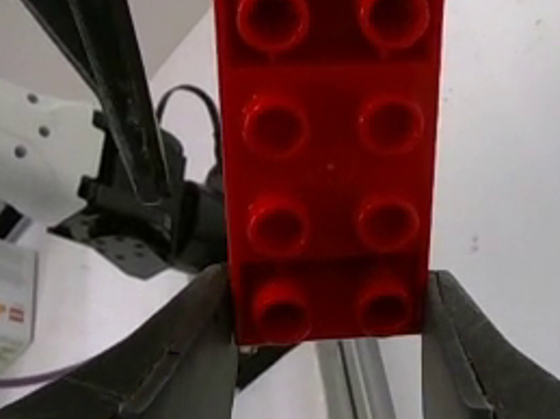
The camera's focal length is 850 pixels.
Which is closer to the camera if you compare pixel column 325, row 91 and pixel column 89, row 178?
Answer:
pixel column 325, row 91
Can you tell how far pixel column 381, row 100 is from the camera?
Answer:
approx. 0.118 m
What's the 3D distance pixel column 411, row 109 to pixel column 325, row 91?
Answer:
approx. 0.012 m
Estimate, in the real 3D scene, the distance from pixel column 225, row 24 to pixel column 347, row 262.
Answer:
approx. 0.041 m
